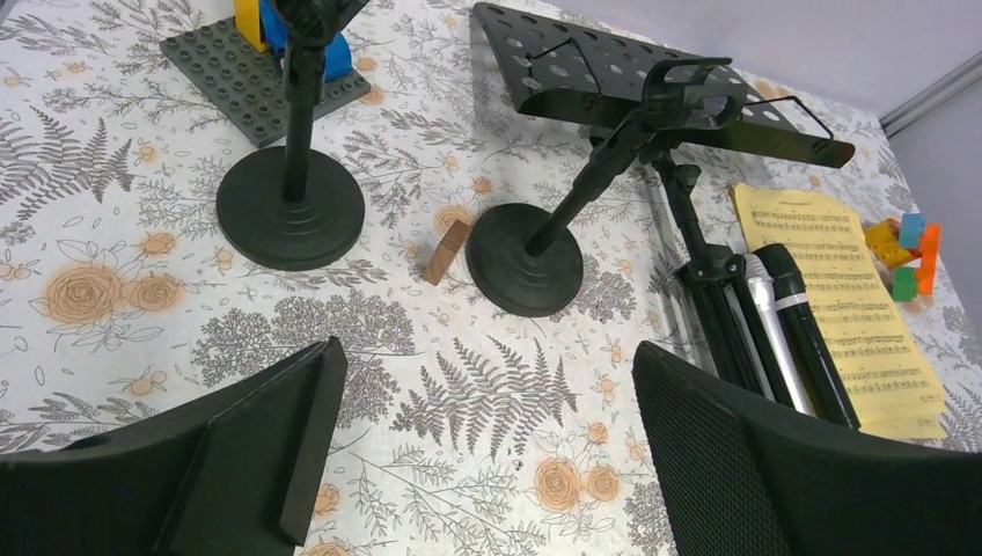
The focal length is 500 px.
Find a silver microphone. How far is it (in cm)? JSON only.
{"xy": [759, 278], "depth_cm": 49.4}
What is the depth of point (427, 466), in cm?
36.2
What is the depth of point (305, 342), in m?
0.369
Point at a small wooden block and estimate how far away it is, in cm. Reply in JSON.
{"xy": [455, 238], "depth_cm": 38.1}
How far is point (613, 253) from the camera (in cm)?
50.6
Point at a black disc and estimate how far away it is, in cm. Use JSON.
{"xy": [294, 236], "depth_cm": 38.1}
